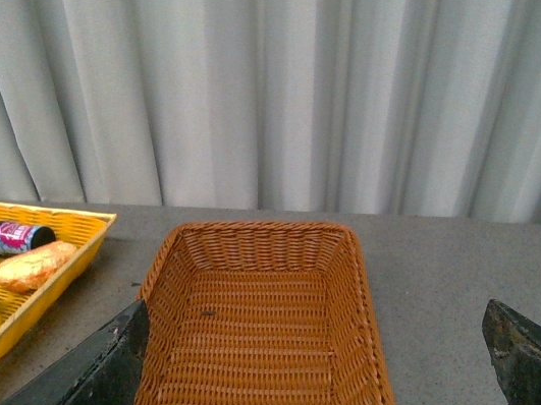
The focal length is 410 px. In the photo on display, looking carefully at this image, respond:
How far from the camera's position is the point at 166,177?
2.329ft

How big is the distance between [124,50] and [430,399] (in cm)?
58.8

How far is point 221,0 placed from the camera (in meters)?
0.552

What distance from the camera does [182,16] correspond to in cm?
57.0

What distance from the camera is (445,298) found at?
1.649 feet

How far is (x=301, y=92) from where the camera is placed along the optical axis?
0.617m

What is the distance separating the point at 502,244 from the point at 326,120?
1.096 ft

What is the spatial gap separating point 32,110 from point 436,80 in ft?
2.052

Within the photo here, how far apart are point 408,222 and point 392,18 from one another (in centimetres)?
31.4

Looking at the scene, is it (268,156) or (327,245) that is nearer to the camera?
(327,245)

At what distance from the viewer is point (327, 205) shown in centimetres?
73.3

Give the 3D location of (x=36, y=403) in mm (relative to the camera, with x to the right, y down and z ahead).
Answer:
(-38, 33, 64)

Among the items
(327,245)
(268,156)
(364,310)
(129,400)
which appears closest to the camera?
(129,400)

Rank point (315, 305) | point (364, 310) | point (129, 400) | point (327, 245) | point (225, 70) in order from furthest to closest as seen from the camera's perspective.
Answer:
1. point (225, 70)
2. point (327, 245)
3. point (315, 305)
4. point (364, 310)
5. point (129, 400)

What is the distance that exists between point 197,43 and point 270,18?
110mm

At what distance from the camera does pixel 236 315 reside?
463 mm

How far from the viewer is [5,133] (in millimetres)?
671

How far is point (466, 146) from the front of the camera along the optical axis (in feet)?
2.069

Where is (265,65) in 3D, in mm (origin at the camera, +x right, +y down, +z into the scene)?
(-7, -207, 621)

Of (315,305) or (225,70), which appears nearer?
(315,305)

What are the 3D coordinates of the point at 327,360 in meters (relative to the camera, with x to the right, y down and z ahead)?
(0.058, 0.161, 0.405)

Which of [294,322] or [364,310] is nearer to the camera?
[364,310]

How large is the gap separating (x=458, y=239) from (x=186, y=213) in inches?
17.62
